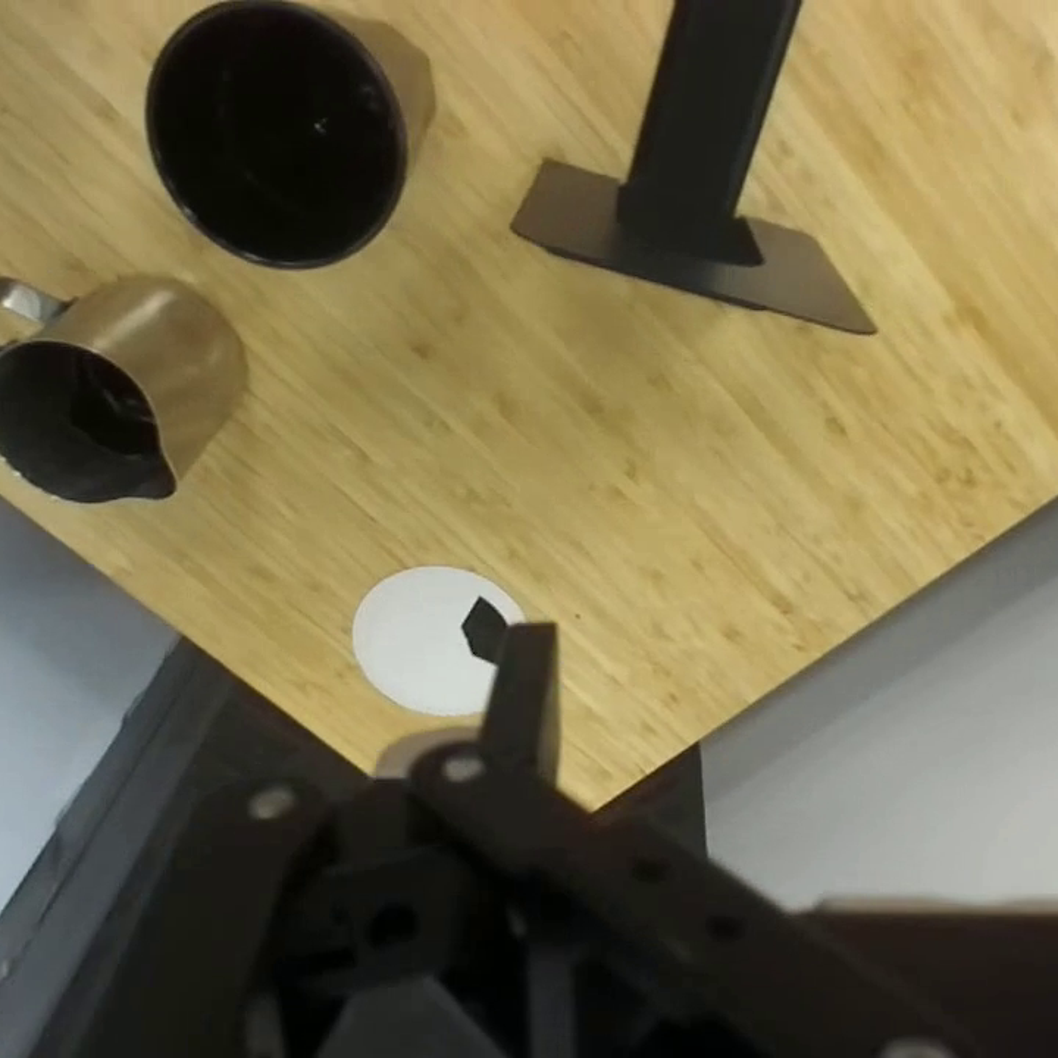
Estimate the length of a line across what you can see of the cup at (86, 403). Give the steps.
Actual size ≈ 8.6 cm
Endpoints: (86, 294), (86, 501)
Size in the image = 501 − 294 = 207 px
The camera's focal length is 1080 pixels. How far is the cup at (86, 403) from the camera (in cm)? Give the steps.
Depth = focal length × actual size ÷ size in the image = 1080 × 8.6 ÷ 207 = 44.9 cm
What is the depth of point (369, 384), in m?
0.50
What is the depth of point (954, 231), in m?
0.46
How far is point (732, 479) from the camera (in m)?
0.52
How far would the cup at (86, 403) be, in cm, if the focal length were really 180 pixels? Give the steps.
Depth = focal length × actual size ÷ size in the image = 180 × 8.6 ÷ 207 = 7.5 cm
